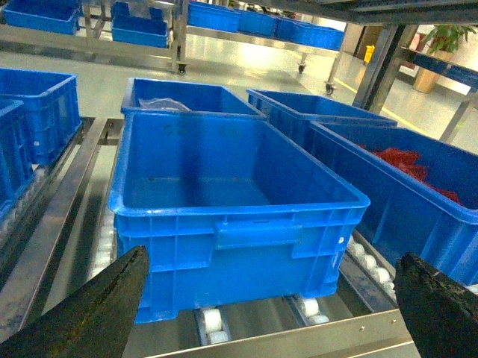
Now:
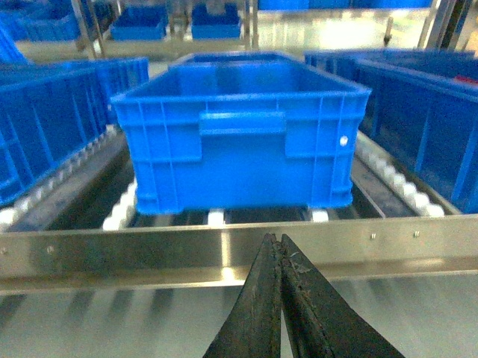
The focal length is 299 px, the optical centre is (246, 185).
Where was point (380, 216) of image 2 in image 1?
[362, 303]
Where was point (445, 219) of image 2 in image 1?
hidden
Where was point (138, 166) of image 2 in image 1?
hidden
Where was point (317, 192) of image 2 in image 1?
[311, 284]
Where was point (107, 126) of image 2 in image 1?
[33, 166]
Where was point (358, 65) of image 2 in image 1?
[312, 126]
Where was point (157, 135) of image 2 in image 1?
[163, 245]
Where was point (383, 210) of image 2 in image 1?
[359, 291]
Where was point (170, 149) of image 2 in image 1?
[176, 258]
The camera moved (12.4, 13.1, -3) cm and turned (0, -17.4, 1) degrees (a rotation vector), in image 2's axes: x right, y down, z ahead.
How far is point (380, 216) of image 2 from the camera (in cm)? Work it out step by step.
In image 1: (362, 303)
Lens distortion: small
Corrected for the turn = (362, 303) rotated by (0, 17.4, -1) degrees = (487, 323)
Shift in x = 487 - 380 = 107 px
Pixels from centre = 487 - 246 = 241 px
Depth = (focal length · move right - pixels from centre · move ahead) / shift = (299 · 12.4 - 241 · (-3)) / 107 = (3707.6 - (-723)) / 107 = 4430.6 / 107 = 41.4 cm
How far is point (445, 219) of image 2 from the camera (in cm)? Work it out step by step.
In image 1: hidden, so can't triangulate
Estimated depth ≈ 36.7 cm
